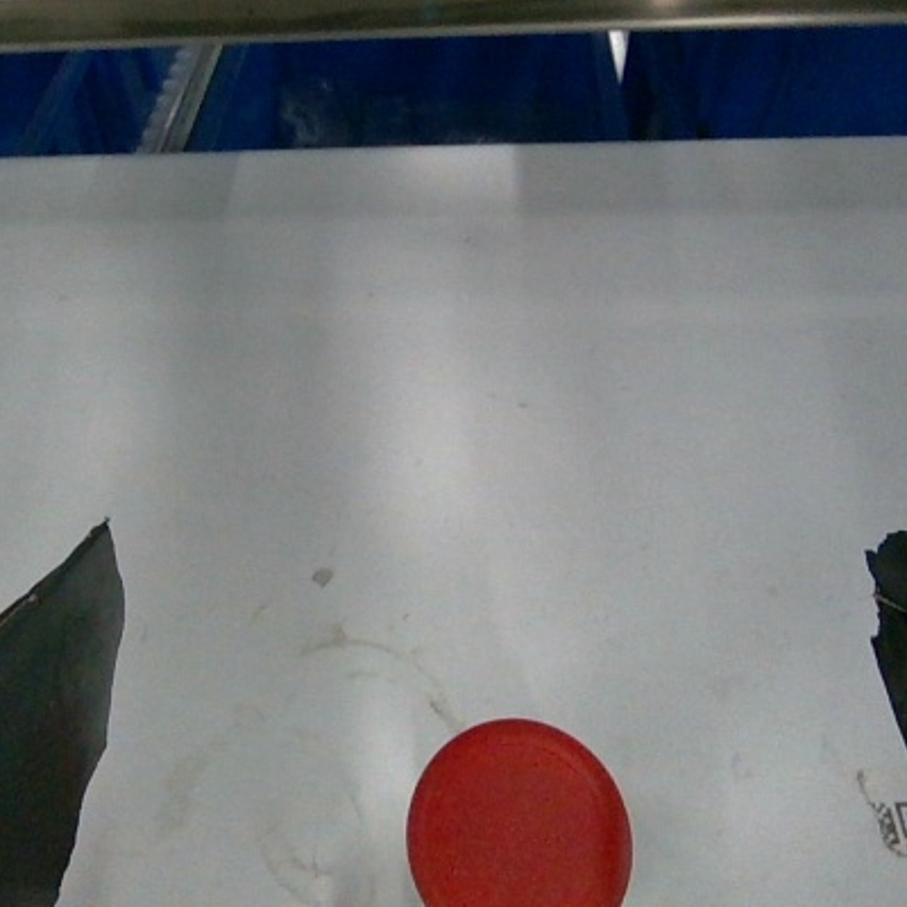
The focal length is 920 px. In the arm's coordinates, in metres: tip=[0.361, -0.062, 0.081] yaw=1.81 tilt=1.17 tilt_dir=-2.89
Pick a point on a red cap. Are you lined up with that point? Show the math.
Red cap: pixel (520, 812)
Going straight down, the gripper lands at: (486, 759)
Offset right in the picture ≈ 0.005 m
Offset up in the picture ≈ -0.008 m
Picture right, in the arm's axes = (cos(yaw), sin(yaw)) = (cos(1.81), sin(1.81)) = (-0.237, 0.972)
Picture up, in the arm's axes = (-sin(yaw), cos(yaw)) = (-0.972, -0.237)
Move = offset right * picture right + offset up * picture up = 0.005 * (-0.237, 0.972) + (-0.008) * (-0.972, -0.237) = (0.007, 0.007) m
Target = tip + move = (0.361, -0.062) + (0.007, 0.007) = (0.368, -0.055) m
Distance to move = sqrt(0.007^2 + 0.007^2) = 0.010 m
Lined up (within 0.02 m)? 0.010 < 0.02, so yes
